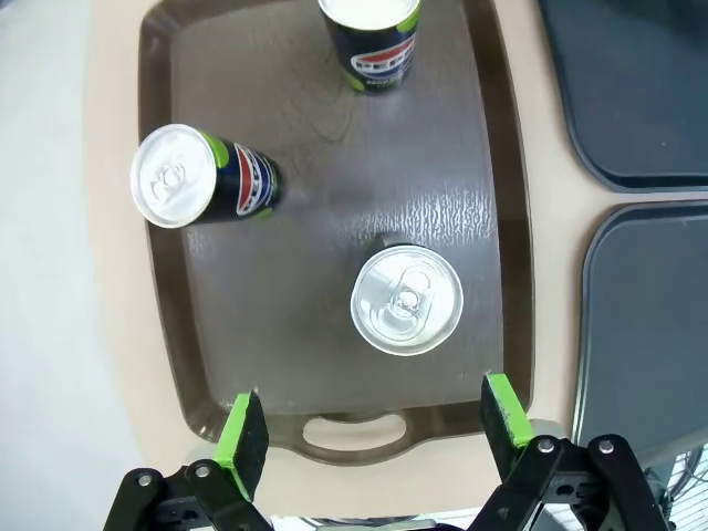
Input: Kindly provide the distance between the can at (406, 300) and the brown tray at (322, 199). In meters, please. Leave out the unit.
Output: 0.143
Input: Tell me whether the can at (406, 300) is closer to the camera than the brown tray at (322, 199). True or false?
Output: True
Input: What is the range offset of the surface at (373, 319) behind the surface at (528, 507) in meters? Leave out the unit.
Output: 0.101
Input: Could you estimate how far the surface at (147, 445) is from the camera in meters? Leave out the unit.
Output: 0.351
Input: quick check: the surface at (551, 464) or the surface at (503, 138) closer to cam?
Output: surface at (551, 464)
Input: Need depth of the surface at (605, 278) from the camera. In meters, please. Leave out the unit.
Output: 0.285
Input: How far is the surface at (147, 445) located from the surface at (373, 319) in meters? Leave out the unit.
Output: 0.322
